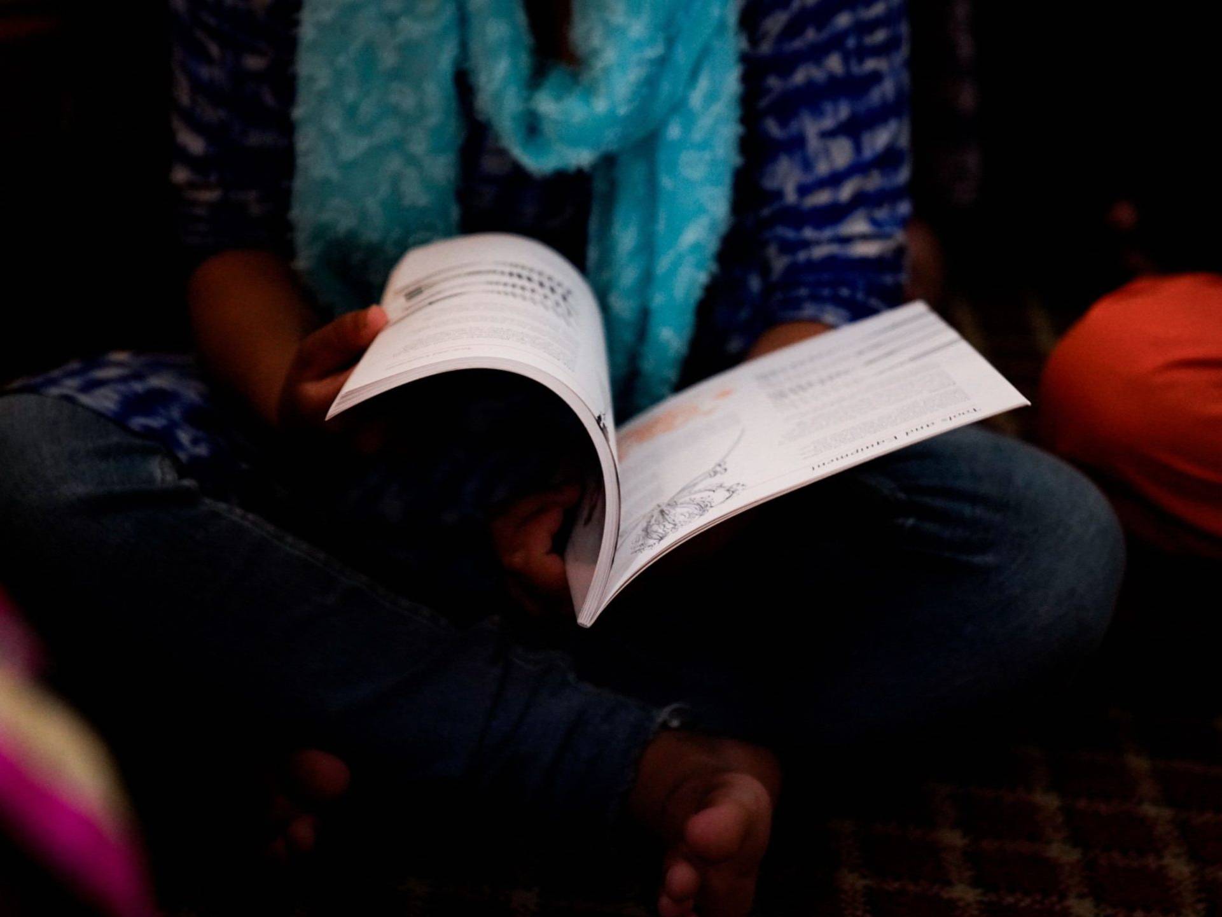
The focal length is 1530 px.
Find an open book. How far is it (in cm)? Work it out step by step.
Pixel: (684, 429)
Edge pixels: (367, 351), (1017, 405)
Size in the image = sqrt((1017 - 367)**2 + (405 - 351)**2) = 652 px
Actual size ~ 33.0 cm
Depth = focal length * actual size / size in the image = 1530 * 33.0 / 652 = 77.4 cm
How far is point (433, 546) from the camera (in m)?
0.891
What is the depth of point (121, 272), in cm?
104.2
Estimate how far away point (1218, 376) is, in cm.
87.6
